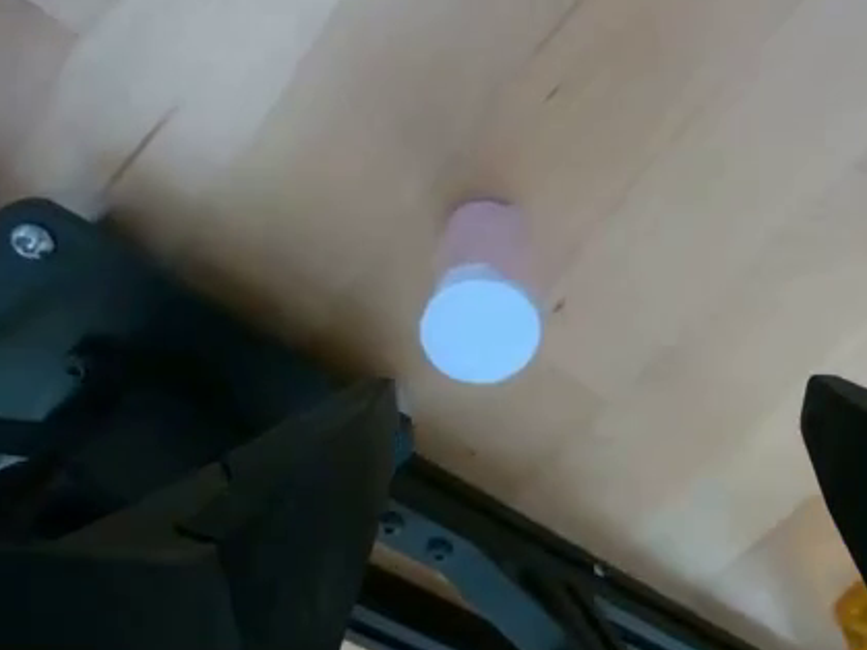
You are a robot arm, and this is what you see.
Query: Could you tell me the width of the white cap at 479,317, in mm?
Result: 26 millimeters
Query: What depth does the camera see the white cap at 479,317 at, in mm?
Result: 147 millimeters
